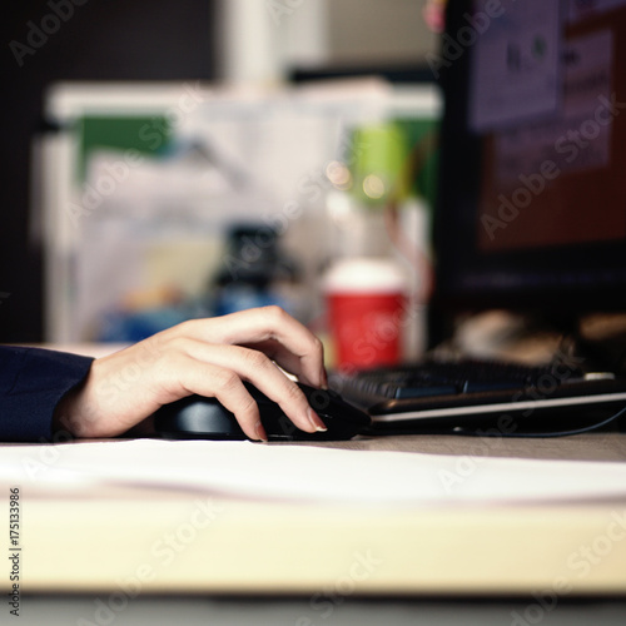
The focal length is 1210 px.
**What distance separates the red and white paper cup from the camera?**
Depth: 1.185 metres.

**Tell me if the red and white paper cup would slide into a 0.12 metres opening without touching the sides.**
yes

**What would the red and white paper cup measure tip to tip?**
Roughly 0.107 metres at its longest.

